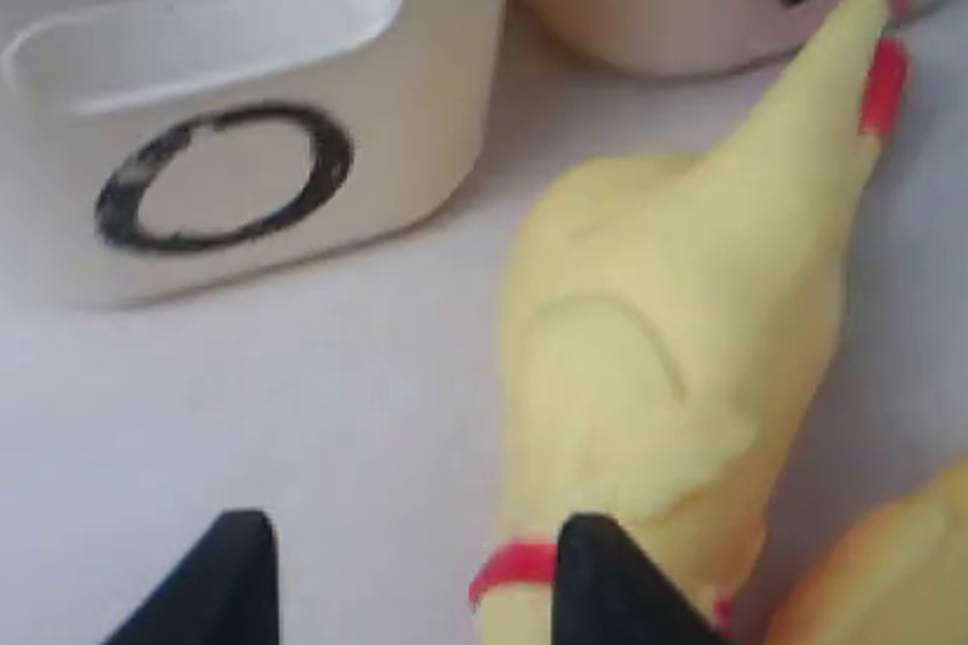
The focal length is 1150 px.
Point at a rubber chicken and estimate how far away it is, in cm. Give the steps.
Pixel: (676, 284)
Opposite edges: (501, 370), (789, 446)
Span in pixels = √((789 - 501)² + (446 - 370)²) = 298 px
True span ≈ 6.0 cm
Distance = focal length · true span / span in pixels = 1150 · 6.0 / 298 = 23.2 cm
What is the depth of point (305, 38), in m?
0.373
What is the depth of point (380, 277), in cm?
32.7
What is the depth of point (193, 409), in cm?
30.5
